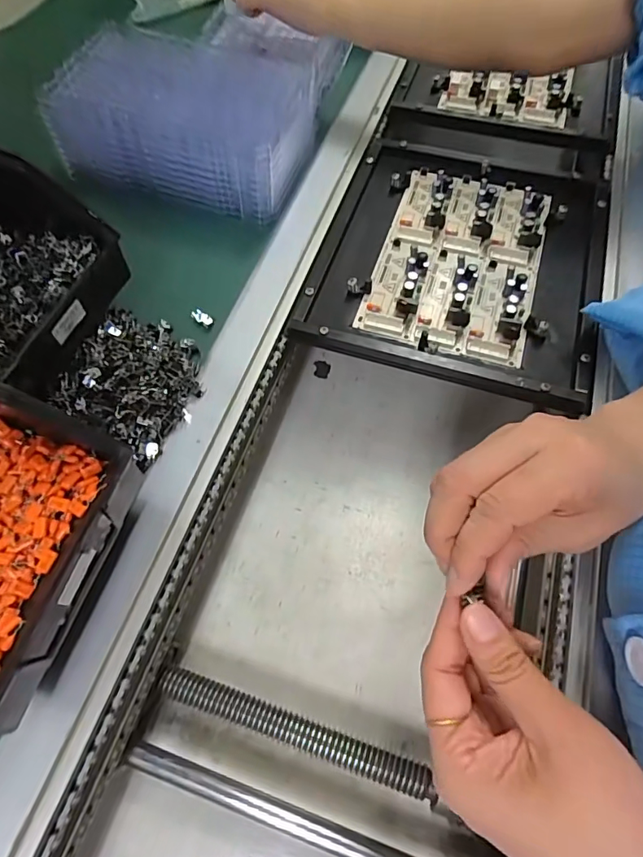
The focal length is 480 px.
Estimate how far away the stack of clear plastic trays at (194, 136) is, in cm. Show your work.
Endpoints: (42, 85), (310, 153)
Actual span ≈ 25.9 cm
Span in the image = √((310 − 42)² + (153 − 85)²) = 276 px
Distance from the camera = focal length × actual span ÷ span in the image = 480 × 25.9 ÷ 276 = 45.0 cm
